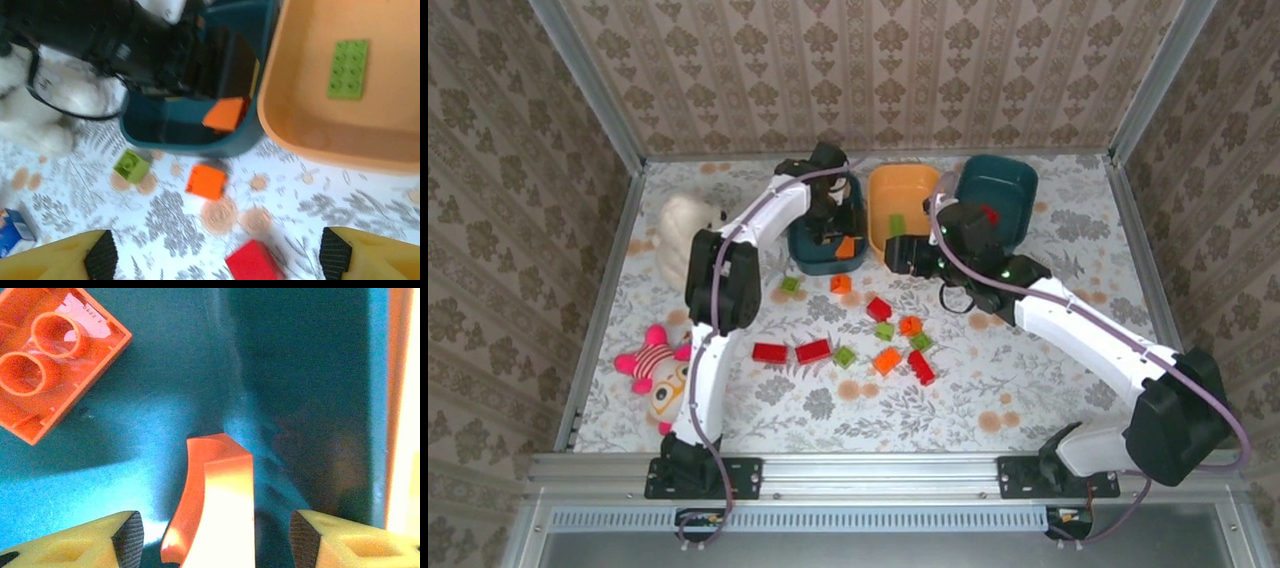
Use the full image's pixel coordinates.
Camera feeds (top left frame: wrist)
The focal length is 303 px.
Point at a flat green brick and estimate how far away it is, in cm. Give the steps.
Pixel: (348, 68)
Edge pixels: (331, 67), (365, 71)
Apparent size = sqrt((365 - 331)^2 + (71 - 67)^2) = 34 px
Physical size: about 3.3 cm
Distance = focal length * physical size / apparent size = 303 * 3.3 / 34 = 29.4 cm
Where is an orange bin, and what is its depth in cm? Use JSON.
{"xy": [305, 128], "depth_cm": 30.7}
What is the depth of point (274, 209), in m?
0.29
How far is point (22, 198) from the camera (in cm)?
46.1
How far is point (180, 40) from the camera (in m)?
0.23
